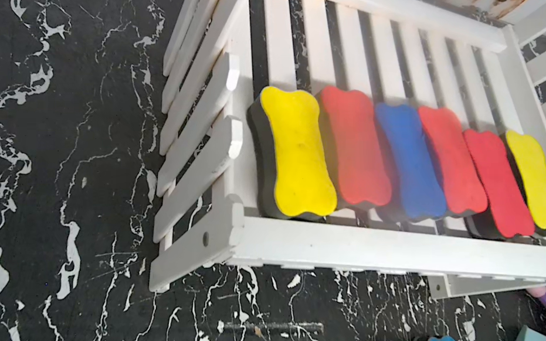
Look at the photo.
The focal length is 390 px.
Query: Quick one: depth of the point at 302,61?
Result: About 30.2 cm.
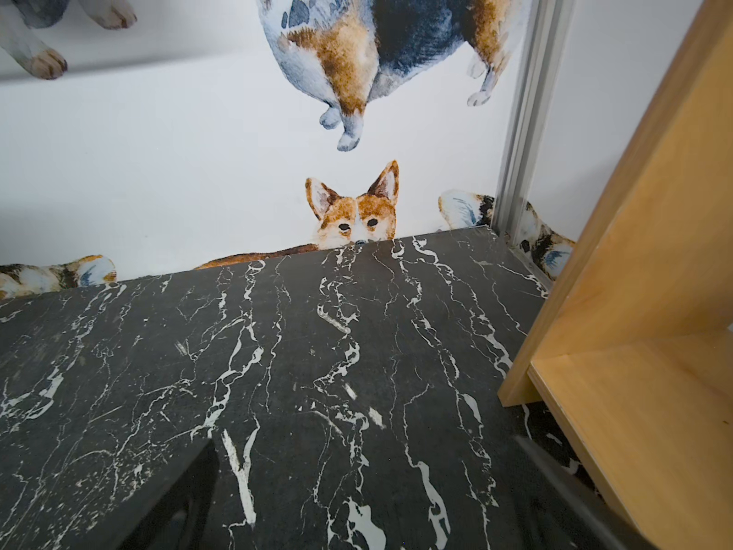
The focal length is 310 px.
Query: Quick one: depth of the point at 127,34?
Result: About 34.7 cm.
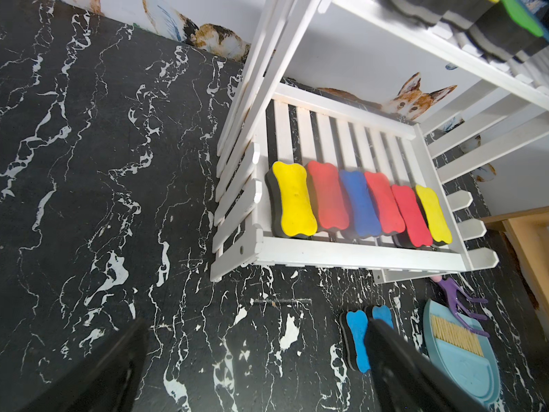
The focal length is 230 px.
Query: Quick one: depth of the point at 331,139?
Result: About 29.9 cm.
